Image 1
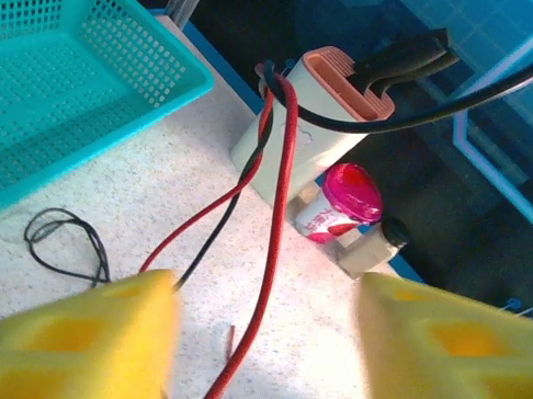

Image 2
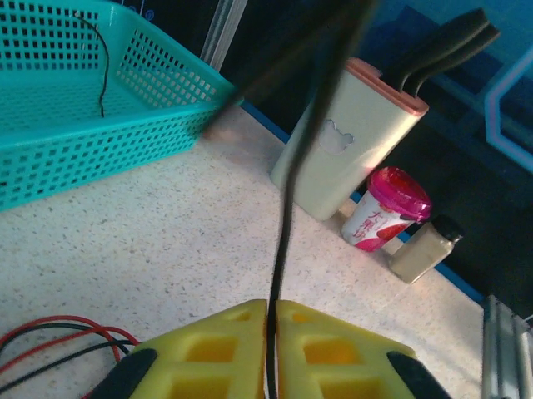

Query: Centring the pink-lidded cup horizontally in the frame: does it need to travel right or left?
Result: left
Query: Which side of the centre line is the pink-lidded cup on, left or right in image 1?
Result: right
